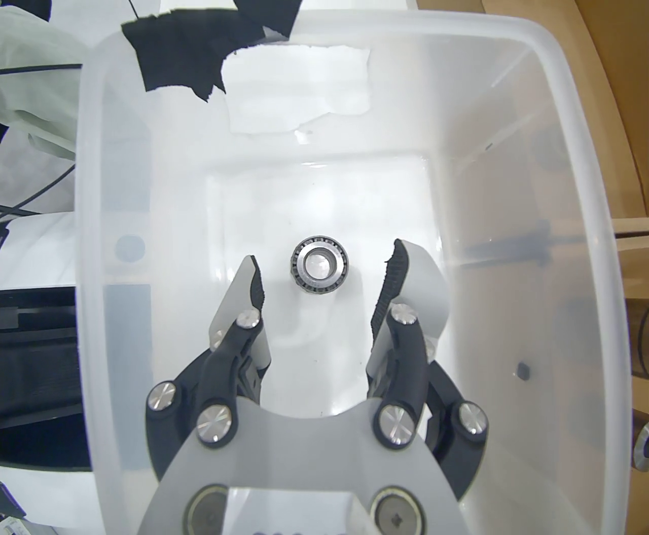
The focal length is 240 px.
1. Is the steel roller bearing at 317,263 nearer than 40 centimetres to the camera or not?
yes
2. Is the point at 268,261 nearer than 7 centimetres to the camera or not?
no
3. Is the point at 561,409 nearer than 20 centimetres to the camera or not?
yes
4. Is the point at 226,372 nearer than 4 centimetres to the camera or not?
no
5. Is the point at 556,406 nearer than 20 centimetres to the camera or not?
yes
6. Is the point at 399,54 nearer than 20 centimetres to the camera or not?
yes
